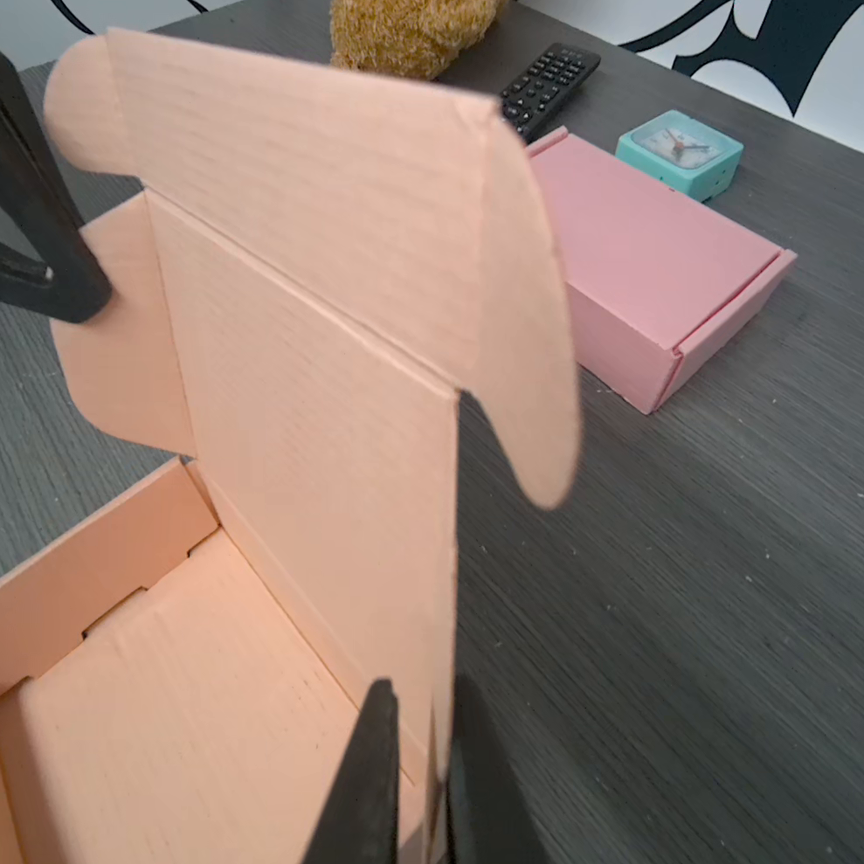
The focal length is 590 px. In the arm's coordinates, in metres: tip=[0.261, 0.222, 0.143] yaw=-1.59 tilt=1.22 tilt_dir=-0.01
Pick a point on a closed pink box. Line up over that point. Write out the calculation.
Closed pink box: at (647, 268)
Going straight down, the gripper lands at: (427, 833)
Gap right in the image ≈ 0.114 m
Gap up in the image ≈ 0.209 m
Image right, in the arm's axes = (cos(yaw), sin(yaw)) = (cos(-1.59), sin(-1.59)) = (-0.019, -1.000)
Image up, in the arm's axes = (-sin(yaw), cos(yaw)) = (1.000, -0.019)
Move = gap right * image right + gap up * image up = 0.114 * (-0.019, -1.000) + 0.209 * (1.000, -0.019) = (0.207, -0.118) m
Target = tip + move = (0.261, 0.222) + (0.207, -0.118) = (0.468, 0.104) m
Distance to move = sqrt(0.207^2 + (-0.118)^2) = 0.238 m
Lined up before moving (within 0.02 m)? 0.238 >= 0.02, so no
